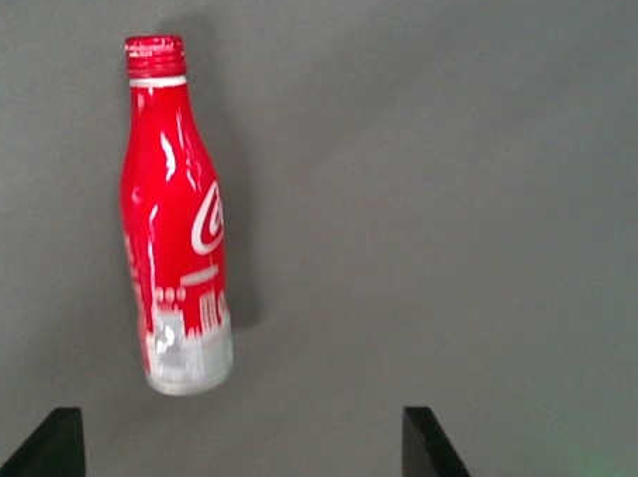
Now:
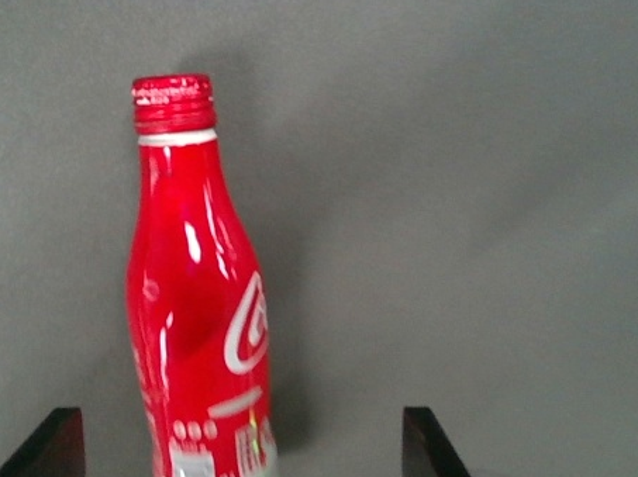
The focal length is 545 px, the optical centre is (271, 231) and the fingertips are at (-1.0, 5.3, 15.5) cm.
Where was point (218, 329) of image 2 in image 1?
[187, 220]
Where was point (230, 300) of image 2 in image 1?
[196, 199]
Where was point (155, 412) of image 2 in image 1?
[141, 282]
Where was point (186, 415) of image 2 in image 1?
[164, 283]
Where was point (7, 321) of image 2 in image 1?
[26, 220]
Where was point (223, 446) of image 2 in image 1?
[190, 307]
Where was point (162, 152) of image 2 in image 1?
[147, 91]
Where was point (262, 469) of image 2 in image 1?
[219, 328]
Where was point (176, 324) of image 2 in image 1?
[157, 217]
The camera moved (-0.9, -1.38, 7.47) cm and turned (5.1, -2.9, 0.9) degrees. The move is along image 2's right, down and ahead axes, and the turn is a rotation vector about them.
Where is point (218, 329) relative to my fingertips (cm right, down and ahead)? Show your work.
Same point in image 1: (187, 220)
Lens distortion: small
With the camera's turn undone = (187, 220) rotated by (-5.1, 2.9, -0.9) degrees = (215, 270)
Shift in y = 270 - 329 = -59 px
Pixels from centre = 270 - 231 = 39 px
Depth = (focal length * move down - pixels from centre * move ahead) / shift = (545 * (-1.38) - 39 * 7.47) / (-59) = (-752.1 - 291.33) / (-59) = -1043.43 / (-59) = 17.7 cm
Right of the camera = (x - centre x) * depth / focal length = (218 - 271) * 17.7 / 545 = -1.7 cm
Down from the camera = (y - centre y) * depth / focal length = (329 - 231) * 17.7 / 545 = 3.2 cm
From the fingertips = (right, down, depth) - fingertips = (-1.7, 3.2, 17.7) - (-1.0, 5.3, 15.5) = (-0.7, -2.1, 2.2) cm
Between the fingers? no
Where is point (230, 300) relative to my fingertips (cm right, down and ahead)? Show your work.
Same point in image 1: (196, 199)
Lens distortion: small
With the camera's turn undone = (196, 199) rotated by (-5.1, 2.9, -0.9) degrees = (224, 249)
Shift in y = 249 - 300 = -51 px
Pixels from centre = 249 - 231 = 18 px
Depth = (focal length * move down - pixels from centre * move ahead) / shift = (545 * (-1.38) - 18 * 7.47) / (-51) = (-752.1 - 134.46) / (-51) = -886.56 / (-51) = 17.4 cm
Right of the camera = (x - centre x) * depth / focal length = (230 - 271) * 17.4 / 545 = -1.3 cm
Down from the camera = (y - centre y) * depth / focal length = (300 - 231) * 17.4 / 545 = 2.2 cm
From the fingertips = (right, down, depth) - fingertips = (-1.3, 2.2, 17.4) - (-1.0, 5.3, 15.5) = (-0.3, -3.1, 1.9) cm
Between the fingers? no
